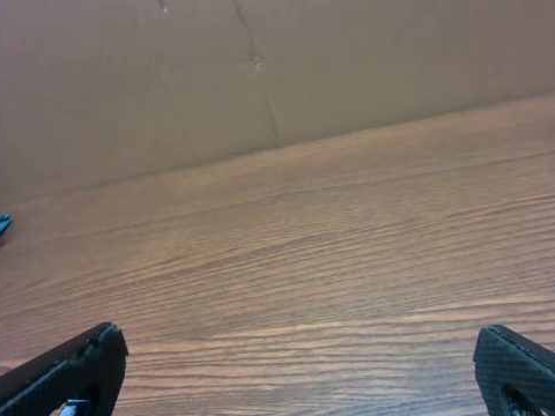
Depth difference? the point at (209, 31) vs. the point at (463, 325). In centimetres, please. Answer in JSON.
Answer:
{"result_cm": 27.7}
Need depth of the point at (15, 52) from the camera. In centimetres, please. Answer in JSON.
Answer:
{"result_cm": 58.2}
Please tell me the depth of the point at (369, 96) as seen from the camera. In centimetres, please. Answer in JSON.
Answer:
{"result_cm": 58.4}
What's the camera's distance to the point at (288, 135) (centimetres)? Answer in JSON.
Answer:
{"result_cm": 63.3}
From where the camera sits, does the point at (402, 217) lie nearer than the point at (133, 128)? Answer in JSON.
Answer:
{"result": true}
